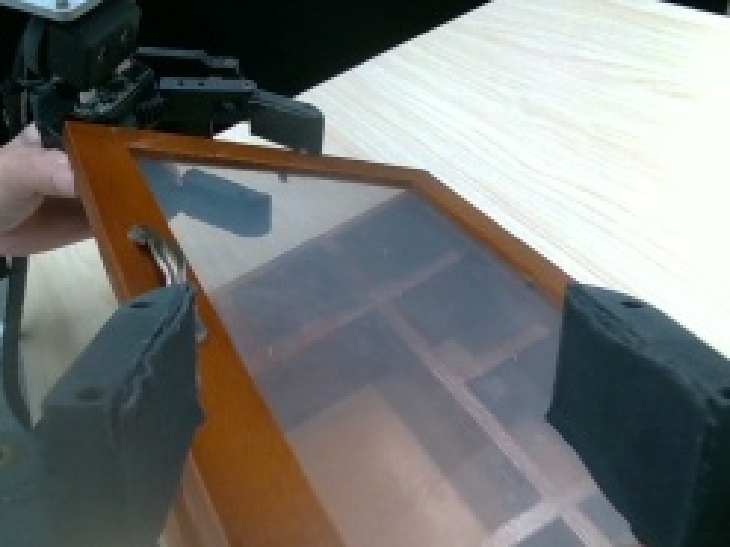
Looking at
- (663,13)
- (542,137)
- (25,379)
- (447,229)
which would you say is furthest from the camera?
(663,13)

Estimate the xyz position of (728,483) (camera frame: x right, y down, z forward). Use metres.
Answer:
(0.041, 0.024, 0.074)

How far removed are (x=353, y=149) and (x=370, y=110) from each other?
0.197 feet

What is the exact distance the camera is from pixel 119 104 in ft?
1.001

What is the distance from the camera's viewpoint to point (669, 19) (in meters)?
0.564

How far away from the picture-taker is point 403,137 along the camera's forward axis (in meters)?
0.528

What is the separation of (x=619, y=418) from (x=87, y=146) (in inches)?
9.44

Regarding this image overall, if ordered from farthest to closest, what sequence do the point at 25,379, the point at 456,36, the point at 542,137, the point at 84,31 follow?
the point at 456,36, the point at 542,137, the point at 25,379, the point at 84,31

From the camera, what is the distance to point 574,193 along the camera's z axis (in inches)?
16.73

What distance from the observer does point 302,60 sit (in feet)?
3.354

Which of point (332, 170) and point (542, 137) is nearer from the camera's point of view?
point (332, 170)

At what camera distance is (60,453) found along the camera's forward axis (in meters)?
0.069

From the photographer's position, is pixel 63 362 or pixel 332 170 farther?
pixel 63 362

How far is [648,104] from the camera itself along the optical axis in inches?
18.88

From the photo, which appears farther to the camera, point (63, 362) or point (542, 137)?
point (542, 137)

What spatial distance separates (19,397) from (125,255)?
0.952 feet

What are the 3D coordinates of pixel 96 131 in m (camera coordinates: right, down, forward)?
(-0.119, -0.063, 0.278)

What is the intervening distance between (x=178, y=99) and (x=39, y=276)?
0.844 ft

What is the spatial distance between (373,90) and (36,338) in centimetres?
36.2

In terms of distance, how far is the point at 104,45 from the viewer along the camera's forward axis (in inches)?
11.32

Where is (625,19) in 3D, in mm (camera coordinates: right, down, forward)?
(227, -223, 584)

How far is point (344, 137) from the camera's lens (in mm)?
550

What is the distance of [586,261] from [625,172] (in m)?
0.086
